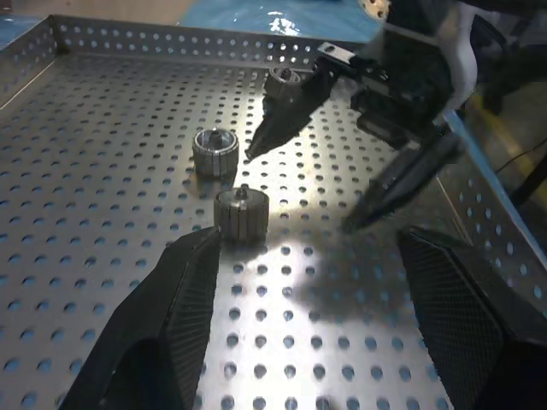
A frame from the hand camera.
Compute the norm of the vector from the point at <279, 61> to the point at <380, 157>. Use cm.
roughly 18.5 cm
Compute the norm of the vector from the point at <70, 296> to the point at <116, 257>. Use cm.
roughly 3.3 cm
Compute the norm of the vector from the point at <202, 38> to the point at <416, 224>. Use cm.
roughly 30.8 cm
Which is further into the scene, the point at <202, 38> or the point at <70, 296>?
the point at <202, 38>
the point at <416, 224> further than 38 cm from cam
no
